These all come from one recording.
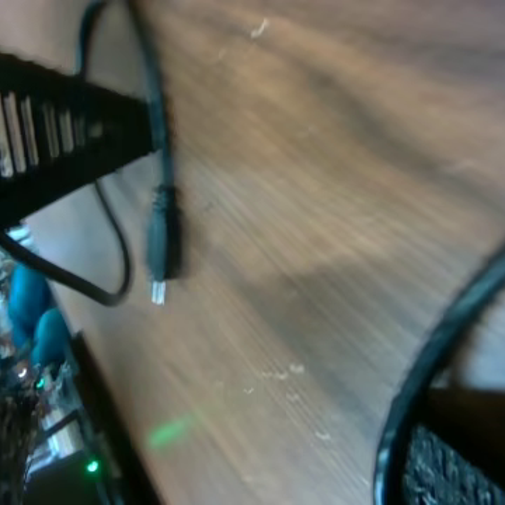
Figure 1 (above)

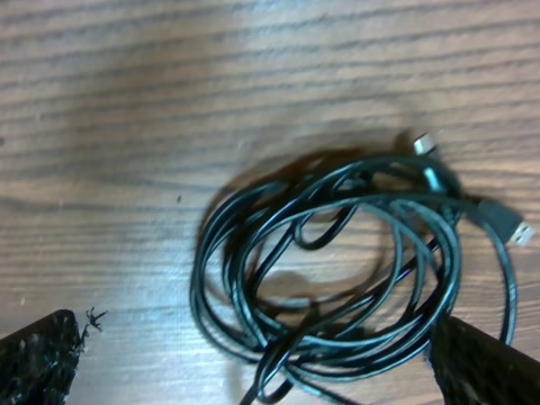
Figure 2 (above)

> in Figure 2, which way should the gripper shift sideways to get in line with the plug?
Right
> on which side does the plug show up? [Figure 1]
Left
